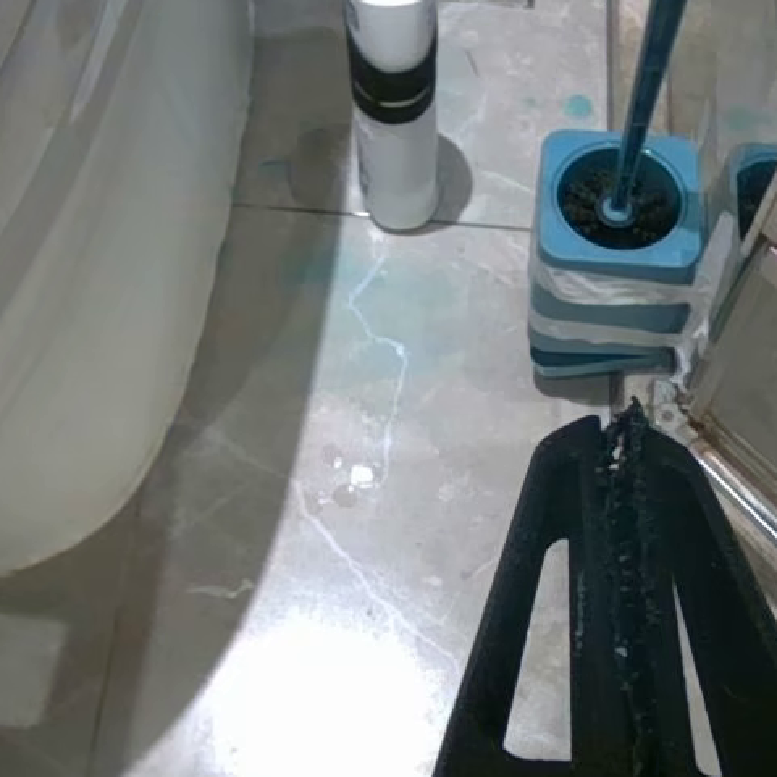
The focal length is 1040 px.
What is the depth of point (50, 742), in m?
0.680
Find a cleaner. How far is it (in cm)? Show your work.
Position in the image: (393, 16)
Edge pixels: (350, 77), (434, 75)
Size in pixels = √((434 - 350)² + (77 - 75)²) = 84 px
True size ≈ 5.4 cm
Depth = focal length × true size / size in pixels = 1040 × 5.4 / 84 = 66.9 cm
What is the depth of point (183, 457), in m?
0.750
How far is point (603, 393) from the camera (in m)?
0.770
